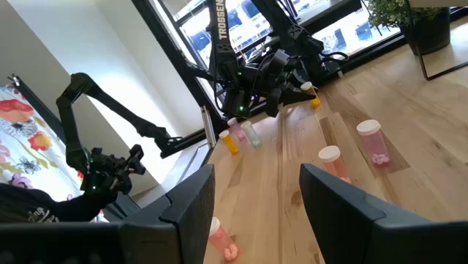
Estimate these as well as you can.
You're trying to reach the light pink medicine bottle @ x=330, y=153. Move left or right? Right.
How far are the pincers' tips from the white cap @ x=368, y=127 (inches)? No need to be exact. 10 inches.
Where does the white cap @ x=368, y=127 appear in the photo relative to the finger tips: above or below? Above.
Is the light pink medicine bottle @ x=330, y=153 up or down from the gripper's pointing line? Down.
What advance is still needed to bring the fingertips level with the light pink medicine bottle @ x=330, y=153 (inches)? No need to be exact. 7 inches.
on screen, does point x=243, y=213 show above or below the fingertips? Below.
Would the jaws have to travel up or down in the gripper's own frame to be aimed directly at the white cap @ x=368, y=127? Down.
